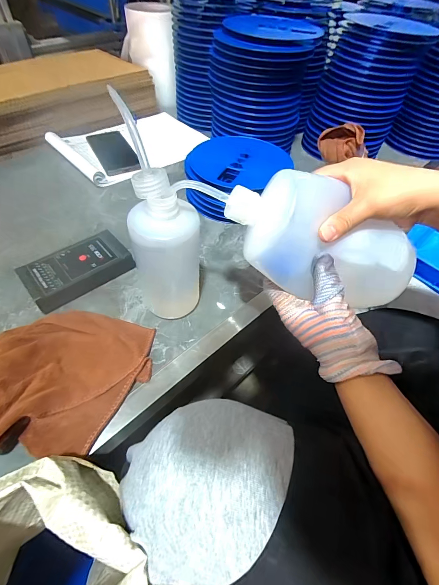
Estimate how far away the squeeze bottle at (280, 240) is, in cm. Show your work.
Endpoints: (173, 186), (412, 275)
Physical size ≈ 25.0 cm
Size in the image = √((412 - 173)² + (275 - 186)²) = 255 px
Focal length ≈ 290 px
Distance = focal length × physical size / size in the image = 290 × 25.0 / 255 = 28.4 cm
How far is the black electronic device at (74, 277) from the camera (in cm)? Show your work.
Endpoints: (28, 293), (123, 245)
Physical size ≈ 14.4 cm
Size in the image = √((123 - 28)² + (293 - 245)²) = 106 px
Distance = focal length × physical size / size in the image = 290 × 14.4 / 106 = 39.4 cm
